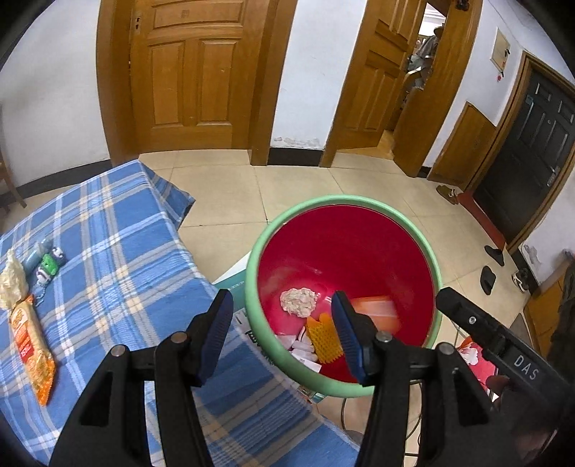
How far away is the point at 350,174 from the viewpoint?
4.709ft

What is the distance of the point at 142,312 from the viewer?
0.467 ft

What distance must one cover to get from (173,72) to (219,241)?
103.5cm

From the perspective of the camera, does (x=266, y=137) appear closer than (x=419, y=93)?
Yes

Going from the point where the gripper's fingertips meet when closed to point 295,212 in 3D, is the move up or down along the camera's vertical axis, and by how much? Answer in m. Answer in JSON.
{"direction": "up", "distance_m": 0.067}

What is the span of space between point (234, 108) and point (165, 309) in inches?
52.99

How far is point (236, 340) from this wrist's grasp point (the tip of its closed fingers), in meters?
0.056

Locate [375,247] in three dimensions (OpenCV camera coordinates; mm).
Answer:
(141, 15, 327)

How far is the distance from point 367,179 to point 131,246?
1527 millimetres

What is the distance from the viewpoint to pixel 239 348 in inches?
5.64

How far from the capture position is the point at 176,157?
1.231 metres

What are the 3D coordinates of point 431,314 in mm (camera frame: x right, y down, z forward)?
(181, 94, 218)

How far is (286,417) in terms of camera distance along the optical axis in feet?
0.374

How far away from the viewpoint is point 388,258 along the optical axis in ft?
1.040

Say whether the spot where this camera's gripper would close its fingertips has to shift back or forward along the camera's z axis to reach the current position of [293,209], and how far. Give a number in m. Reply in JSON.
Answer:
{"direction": "forward", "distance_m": 0.141}

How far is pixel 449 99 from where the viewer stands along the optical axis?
42.24 inches

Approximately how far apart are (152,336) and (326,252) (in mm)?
295

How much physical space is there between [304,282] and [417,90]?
202.0cm

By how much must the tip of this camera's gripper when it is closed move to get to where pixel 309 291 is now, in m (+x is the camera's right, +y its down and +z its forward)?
(0.048, 0.071, 0.295)

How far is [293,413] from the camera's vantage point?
11.7cm

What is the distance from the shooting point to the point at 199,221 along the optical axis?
0.946 meters

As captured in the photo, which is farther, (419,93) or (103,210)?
(419,93)

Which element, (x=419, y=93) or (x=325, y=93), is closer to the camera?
(x=325, y=93)

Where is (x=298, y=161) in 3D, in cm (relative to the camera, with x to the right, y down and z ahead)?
(8.8, -48.3, 134.4)

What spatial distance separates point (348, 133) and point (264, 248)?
1683mm

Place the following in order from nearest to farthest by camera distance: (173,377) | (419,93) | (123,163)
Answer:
(173,377) < (123,163) < (419,93)

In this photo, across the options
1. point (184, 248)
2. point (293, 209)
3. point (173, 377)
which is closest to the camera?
point (173, 377)
